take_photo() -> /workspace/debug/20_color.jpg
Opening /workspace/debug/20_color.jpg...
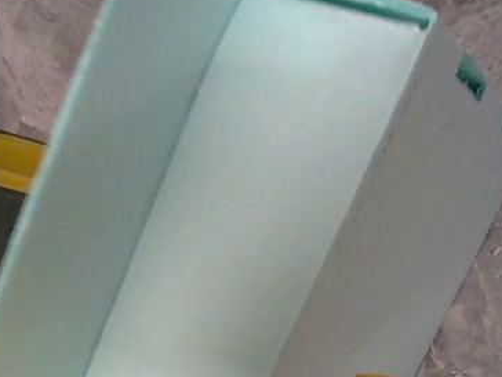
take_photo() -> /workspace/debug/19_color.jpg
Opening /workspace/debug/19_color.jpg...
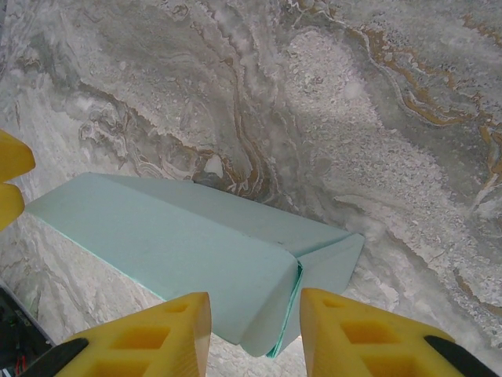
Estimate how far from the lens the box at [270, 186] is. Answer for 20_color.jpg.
about 0.104m
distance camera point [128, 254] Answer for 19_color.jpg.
about 0.133m
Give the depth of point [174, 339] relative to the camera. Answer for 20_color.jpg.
about 0.110m
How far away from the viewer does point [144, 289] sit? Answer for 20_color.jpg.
about 0.114m
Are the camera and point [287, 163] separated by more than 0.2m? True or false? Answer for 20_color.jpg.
false
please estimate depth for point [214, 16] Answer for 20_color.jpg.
about 0.106m
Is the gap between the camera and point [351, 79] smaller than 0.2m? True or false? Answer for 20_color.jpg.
true
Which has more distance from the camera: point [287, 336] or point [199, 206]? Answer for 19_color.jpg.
point [199, 206]
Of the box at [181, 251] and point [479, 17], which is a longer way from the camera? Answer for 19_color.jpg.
point [479, 17]
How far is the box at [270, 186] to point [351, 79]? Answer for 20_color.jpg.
about 0.024m
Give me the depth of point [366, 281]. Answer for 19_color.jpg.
about 0.199m
